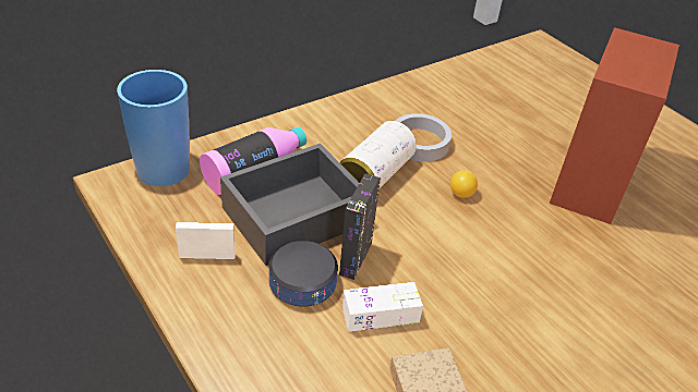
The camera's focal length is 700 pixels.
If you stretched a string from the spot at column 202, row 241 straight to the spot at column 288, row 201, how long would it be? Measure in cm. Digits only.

15

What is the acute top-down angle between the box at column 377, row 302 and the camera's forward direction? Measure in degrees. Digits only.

74

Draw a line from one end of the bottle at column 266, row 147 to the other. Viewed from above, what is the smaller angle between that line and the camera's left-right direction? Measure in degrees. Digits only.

40

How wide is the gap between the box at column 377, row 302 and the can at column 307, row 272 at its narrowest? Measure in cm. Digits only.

2

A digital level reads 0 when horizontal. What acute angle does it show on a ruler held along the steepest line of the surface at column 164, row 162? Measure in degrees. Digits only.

86

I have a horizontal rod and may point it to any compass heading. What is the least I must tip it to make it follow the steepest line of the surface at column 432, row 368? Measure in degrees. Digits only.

0

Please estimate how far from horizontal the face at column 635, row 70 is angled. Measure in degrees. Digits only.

0

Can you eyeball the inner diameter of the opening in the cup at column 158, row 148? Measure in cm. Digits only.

8

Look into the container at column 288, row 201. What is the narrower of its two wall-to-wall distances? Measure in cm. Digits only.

11

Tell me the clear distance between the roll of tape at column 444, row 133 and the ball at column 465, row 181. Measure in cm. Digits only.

6

